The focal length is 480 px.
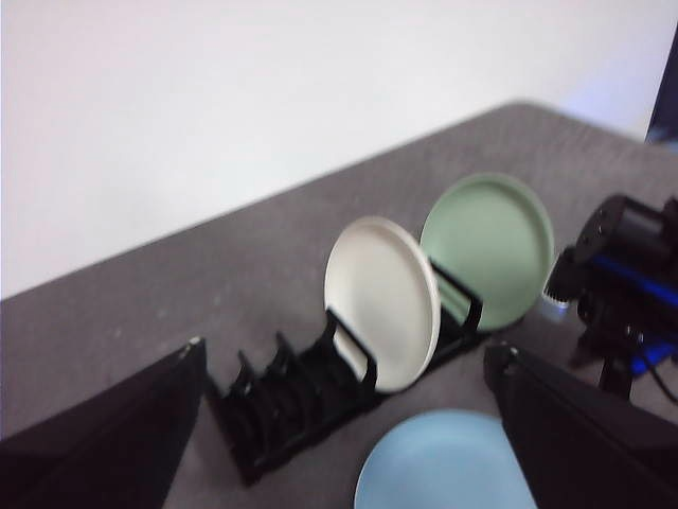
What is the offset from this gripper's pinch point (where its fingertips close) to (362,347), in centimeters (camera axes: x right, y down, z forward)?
(1.8, 7.6, 40.6)

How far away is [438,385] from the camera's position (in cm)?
58.2

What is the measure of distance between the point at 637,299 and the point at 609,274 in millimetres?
30

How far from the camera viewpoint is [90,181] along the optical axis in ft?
2.507

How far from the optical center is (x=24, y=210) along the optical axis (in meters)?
0.735

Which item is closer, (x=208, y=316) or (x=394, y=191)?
(x=208, y=316)

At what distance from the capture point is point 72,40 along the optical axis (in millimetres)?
661

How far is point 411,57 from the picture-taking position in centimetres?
94.7

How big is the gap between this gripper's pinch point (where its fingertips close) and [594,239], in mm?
349

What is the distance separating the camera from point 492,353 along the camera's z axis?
13.0 cm

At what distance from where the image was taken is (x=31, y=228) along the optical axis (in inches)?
29.63

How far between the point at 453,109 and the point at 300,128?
377 mm

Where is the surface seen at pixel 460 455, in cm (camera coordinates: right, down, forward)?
(12.0, 21.2, 51.1)

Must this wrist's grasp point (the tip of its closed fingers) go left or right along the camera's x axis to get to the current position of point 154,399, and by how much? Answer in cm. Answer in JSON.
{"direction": "left", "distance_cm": 4.0}

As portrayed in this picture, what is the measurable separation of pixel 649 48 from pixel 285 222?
115.9 centimetres

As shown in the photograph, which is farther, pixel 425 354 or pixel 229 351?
pixel 229 351

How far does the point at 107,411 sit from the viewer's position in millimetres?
90

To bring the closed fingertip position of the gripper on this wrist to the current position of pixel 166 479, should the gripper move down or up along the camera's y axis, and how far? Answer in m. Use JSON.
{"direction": "down", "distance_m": 0.023}

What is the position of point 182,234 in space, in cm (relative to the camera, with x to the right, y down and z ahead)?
(-29.8, -3.7, 87.5)

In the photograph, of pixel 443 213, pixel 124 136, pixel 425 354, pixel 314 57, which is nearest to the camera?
pixel 425 354

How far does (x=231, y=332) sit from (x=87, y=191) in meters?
0.338

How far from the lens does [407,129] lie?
3.406 ft

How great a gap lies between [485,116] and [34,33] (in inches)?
34.10

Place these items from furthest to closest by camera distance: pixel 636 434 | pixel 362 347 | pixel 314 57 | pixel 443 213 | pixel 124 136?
pixel 314 57 > pixel 124 136 > pixel 443 213 > pixel 362 347 > pixel 636 434

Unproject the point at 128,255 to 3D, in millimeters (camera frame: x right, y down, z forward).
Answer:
(-381, 0, 844)

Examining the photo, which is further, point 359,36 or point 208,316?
point 359,36

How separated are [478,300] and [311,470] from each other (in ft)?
0.888
